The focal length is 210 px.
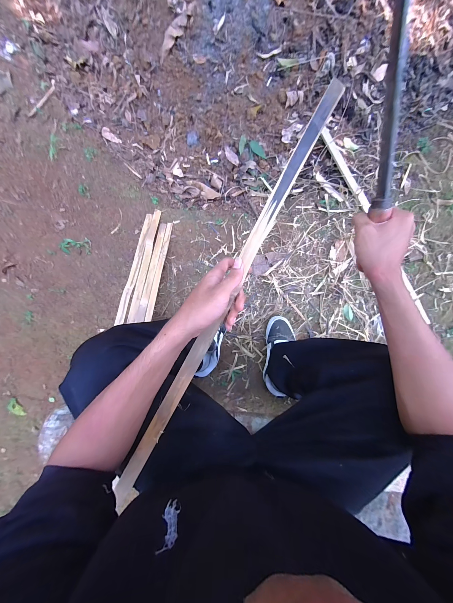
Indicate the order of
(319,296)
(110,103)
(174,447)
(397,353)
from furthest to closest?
(110,103), (319,296), (174,447), (397,353)

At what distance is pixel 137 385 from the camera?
27.3cm

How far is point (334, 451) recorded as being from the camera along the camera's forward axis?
36.2 cm

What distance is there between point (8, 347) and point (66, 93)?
3.578 feet

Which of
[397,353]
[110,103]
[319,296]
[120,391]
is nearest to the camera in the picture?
[120,391]

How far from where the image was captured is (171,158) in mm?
894

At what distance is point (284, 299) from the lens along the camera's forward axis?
2.575 feet

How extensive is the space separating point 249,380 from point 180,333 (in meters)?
0.61

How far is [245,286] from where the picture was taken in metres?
0.79

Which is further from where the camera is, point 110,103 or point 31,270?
point 110,103

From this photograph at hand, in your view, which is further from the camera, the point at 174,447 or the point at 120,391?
the point at 174,447

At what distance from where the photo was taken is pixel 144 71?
0.88 m

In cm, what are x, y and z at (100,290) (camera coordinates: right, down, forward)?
(-49.0, -4.4, 81.4)

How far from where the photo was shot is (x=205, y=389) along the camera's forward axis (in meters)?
0.80

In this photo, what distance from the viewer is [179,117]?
2.869 ft

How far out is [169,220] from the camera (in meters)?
0.82

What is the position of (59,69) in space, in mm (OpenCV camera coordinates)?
(-717, -998, 897)

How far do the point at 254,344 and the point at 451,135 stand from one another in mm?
1105

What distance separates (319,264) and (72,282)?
3.104 feet

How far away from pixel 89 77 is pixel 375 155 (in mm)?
1266

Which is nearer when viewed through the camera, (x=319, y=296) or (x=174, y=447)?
(x=174, y=447)

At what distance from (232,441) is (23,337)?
0.93 metres

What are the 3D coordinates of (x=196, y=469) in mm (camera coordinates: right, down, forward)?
(-54, 309, 383)
